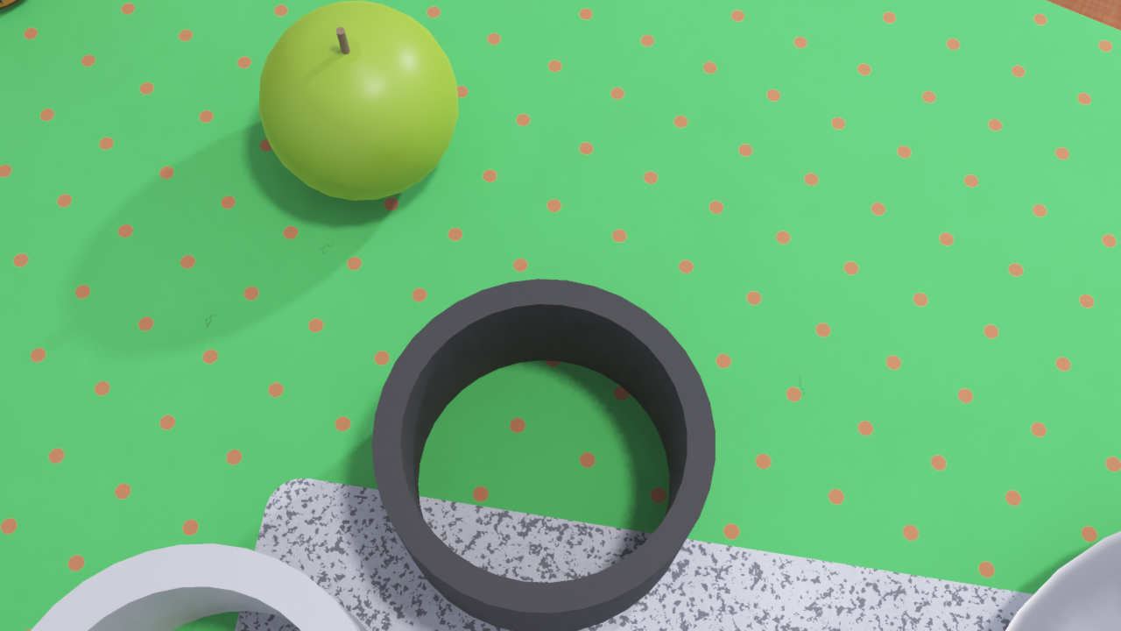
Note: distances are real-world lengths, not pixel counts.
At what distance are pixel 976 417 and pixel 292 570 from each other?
21.1cm

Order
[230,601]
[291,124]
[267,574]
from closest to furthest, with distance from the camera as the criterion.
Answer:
[267,574] < [230,601] < [291,124]

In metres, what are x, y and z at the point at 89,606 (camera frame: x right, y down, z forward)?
(-0.118, 0.073, 0.301)

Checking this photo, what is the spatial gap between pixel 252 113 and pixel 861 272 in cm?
21.0

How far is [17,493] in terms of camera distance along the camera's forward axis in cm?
35.9

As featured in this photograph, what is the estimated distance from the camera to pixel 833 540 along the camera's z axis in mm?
358

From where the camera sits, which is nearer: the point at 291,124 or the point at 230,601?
the point at 230,601

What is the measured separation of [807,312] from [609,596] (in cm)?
12.7

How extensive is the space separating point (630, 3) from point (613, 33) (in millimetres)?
14

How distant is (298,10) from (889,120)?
0.686 ft

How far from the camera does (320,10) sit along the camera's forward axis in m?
0.362

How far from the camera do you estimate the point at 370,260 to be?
388 millimetres

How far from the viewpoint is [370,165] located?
35.6 cm

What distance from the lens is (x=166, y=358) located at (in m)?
0.375

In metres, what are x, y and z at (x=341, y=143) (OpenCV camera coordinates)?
(-0.064, -0.050, 0.351)

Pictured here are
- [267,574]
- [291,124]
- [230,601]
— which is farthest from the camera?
[291,124]

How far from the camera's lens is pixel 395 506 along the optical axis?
31.1 cm

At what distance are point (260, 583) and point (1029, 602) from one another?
0.682 feet

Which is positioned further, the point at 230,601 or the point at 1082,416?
the point at 1082,416

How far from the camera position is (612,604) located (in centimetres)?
31.4

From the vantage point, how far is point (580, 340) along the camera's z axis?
0.355 meters

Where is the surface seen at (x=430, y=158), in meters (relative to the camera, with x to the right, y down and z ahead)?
(-0.040, -0.048, 0.369)
